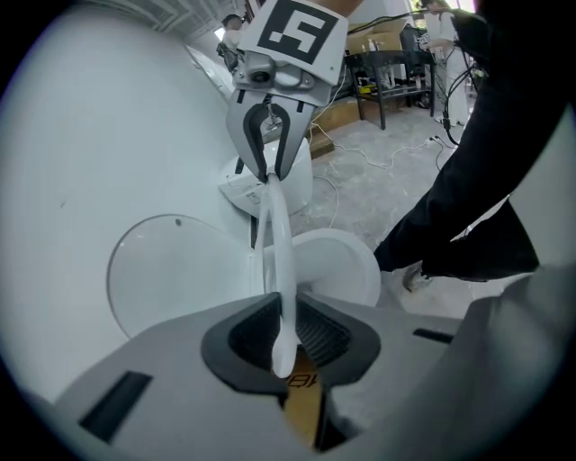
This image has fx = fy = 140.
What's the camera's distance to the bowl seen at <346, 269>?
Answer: The estimated depth of the bowl seen at <346, 269> from the camera is 0.458 meters.
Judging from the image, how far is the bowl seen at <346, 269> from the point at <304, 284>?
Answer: The segment joining the bowl seen at <346, 269> and the point at <304, 284> has a length of 0.228 meters.
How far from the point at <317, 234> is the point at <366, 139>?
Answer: The Euclidean distance from the point at <366, 139> to the point at <317, 234> measures 1.383 meters.
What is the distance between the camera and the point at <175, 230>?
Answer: The point at <175, 230> appears at a camera distance of 0.280 meters.
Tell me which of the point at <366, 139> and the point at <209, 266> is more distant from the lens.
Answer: As for the point at <366, 139> and the point at <209, 266>, the farther away is the point at <366, 139>.
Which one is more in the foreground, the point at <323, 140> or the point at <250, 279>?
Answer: Between the point at <323, 140> and the point at <250, 279>, the one more in the foreground is the point at <250, 279>.
